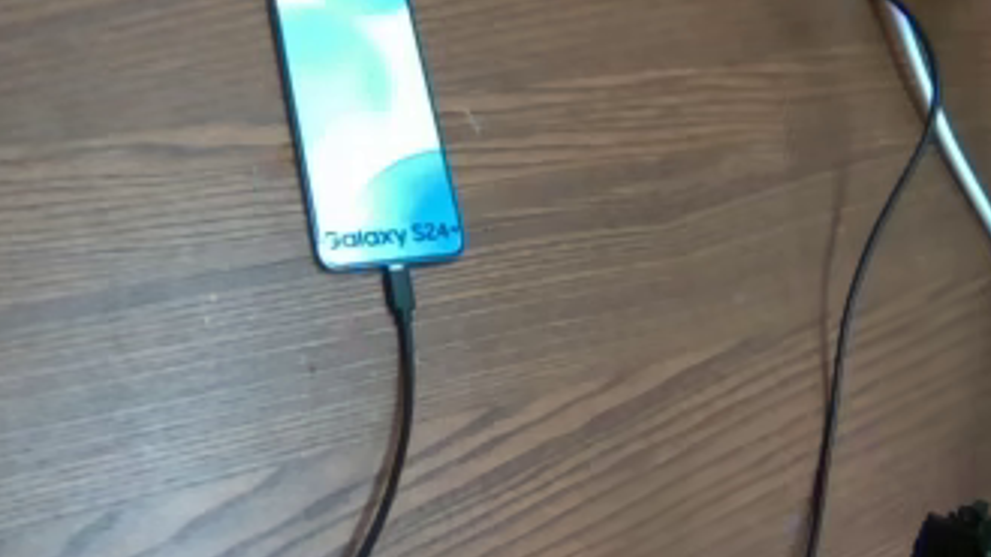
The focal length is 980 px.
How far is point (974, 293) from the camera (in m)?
0.60
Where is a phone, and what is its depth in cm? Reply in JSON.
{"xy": [381, 200], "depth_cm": 47.6}
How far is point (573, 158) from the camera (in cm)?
53.4
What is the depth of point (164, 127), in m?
0.46
